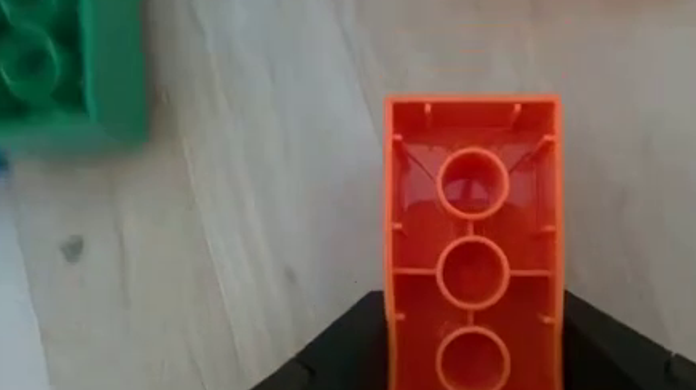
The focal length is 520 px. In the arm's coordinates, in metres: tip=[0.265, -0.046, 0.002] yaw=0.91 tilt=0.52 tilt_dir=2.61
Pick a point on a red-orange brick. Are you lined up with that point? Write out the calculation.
Red-orange brick: pixel (474, 270)
Where the gripper would land: (460, 307)
Gap right in the image ≈ 0.002 m
Gap up in the image ≈ 0.007 m
Image right, in the arm's axes = (cos(yaw), sin(yaw)) = (cos(0.91), sin(0.91)) = (0.614, 0.790)
Image up, in the arm's axes = (-sin(yaw), cos(yaw)) = (-0.790, 0.614)
Move = gap right * image right + gap up * image up = 0.002 * (0.614, 0.790) + 0.007 * (-0.790, 0.614) = (-0.004, 0.006) m
Goal = tip + move = (0.265, -0.046) + (-0.004, 0.006) = (0.261, -0.040) m
Length of the move = sqrt((-0.004)^2 + 0.006^2) = 0.007 m
Lined up (within 0.02 m)? 0.007 < 0.02, so yes
